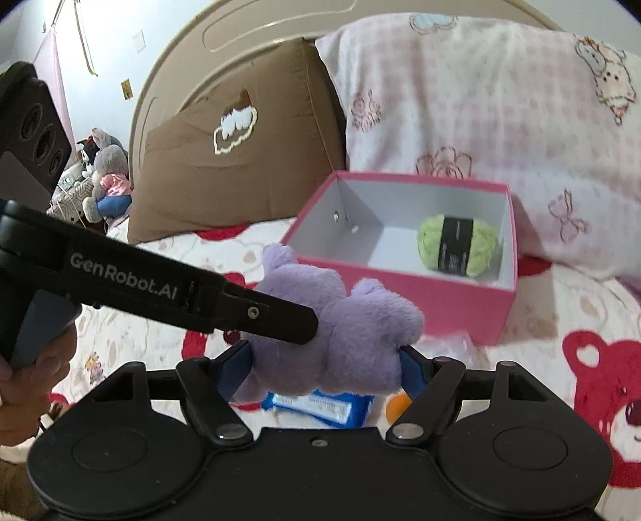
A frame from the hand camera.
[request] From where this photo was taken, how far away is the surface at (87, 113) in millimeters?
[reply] Depth: 1009 millimetres.
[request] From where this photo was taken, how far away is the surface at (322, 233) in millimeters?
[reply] Depth: 477 millimetres.
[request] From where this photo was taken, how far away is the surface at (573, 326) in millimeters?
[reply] Depth: 287 millimetres.
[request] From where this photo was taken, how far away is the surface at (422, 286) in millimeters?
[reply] Depth: 292 millimetres.
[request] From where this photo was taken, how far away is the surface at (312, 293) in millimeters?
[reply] Depth: 139 millimetres.
